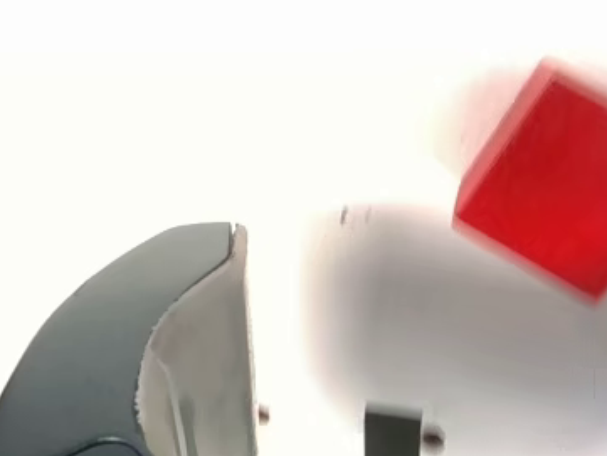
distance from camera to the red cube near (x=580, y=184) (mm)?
152 millimetres
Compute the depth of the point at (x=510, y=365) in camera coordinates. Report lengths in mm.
217 millimetres
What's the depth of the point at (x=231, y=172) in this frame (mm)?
222 millimetres
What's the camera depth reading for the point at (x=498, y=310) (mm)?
213 millimetres
